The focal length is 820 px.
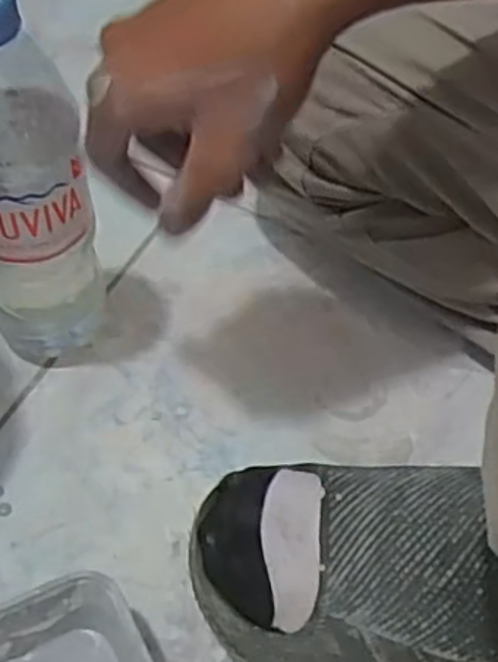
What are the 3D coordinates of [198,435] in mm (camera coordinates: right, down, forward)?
(-30, 63, 489)

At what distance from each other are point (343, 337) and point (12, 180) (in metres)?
0.244

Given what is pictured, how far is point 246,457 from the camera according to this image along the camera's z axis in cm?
48.4

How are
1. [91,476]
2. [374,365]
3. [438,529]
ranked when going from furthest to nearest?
[374,365], [91,476], [438,529]

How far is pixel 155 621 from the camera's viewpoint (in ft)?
1.396

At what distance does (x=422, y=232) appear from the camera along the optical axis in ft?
1.542

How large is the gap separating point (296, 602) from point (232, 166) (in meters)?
0.205

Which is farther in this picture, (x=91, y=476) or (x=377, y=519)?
(x=91, y=476)

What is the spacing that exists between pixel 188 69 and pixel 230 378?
0.244m

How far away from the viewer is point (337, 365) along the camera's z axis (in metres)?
0.523

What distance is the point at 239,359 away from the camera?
524 millimetres

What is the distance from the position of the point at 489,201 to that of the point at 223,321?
0.188 meters

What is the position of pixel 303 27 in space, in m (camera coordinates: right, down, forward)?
(0.019, -0.106, 0.295)

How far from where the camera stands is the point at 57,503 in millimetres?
459

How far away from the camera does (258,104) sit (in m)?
0.308

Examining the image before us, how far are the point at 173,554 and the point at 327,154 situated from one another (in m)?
0.234

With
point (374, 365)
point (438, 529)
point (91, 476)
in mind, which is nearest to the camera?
point (438, 529)

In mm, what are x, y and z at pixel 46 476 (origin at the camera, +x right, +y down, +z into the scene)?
(-117, 84, 468)

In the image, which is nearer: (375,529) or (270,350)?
(375,529)

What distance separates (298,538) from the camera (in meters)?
0.397

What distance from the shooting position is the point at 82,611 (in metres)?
0.404

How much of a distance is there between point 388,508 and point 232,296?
208 millimetres

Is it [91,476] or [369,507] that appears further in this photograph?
[91,476]
